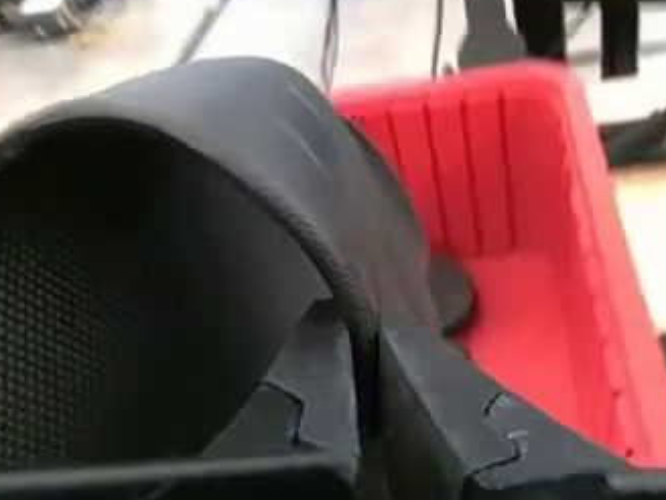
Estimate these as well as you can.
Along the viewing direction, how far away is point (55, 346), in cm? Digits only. 15.1
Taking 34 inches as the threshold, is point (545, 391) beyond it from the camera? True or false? false
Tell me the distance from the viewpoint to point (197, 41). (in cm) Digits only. 373.4
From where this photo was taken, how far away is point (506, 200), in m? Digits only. 0.632
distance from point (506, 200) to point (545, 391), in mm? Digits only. 180
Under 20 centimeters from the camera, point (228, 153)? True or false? true
